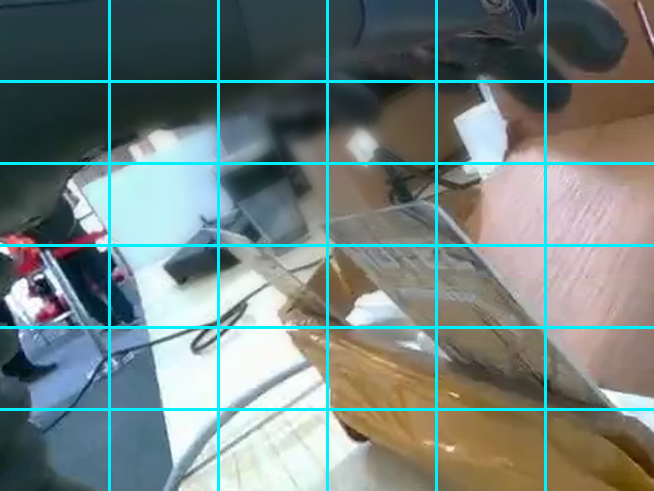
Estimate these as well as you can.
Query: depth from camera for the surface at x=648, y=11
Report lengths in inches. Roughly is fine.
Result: Approx. 9 inches
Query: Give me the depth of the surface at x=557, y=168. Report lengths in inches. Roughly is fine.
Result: Approx. 11 inches
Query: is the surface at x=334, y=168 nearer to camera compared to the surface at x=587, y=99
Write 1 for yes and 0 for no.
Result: 0
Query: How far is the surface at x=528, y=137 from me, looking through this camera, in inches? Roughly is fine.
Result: Approx. 12 inches
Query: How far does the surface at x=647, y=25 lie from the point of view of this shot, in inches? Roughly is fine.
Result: Approx. 9 inches
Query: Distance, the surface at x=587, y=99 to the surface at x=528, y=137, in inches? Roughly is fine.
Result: Approx. 2 inches
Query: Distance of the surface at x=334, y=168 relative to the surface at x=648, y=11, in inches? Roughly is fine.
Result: Approx. 24 inches
